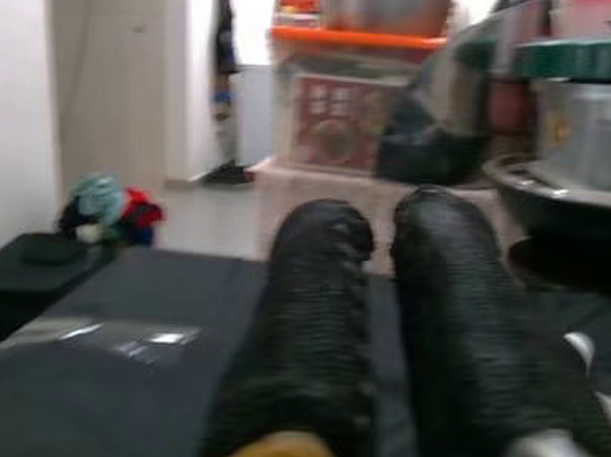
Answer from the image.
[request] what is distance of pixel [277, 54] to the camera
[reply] About 115.0 cm.
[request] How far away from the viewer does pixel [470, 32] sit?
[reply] About 109.0 cm.
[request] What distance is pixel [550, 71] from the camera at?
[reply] About 83.8 cm.
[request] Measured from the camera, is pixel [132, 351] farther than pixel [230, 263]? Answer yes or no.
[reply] No.
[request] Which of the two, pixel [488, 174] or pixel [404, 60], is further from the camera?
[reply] Pixel [404, 60].
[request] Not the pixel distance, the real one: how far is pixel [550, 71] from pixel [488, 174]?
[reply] About 16.3 cm.
